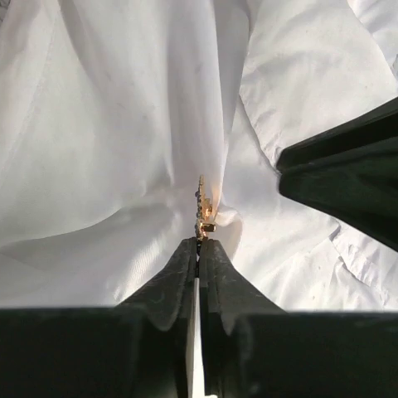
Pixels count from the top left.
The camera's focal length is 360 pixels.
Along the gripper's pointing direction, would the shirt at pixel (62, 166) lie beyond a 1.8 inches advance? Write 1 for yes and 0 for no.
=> 0
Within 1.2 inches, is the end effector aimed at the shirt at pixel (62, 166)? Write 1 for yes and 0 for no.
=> 0
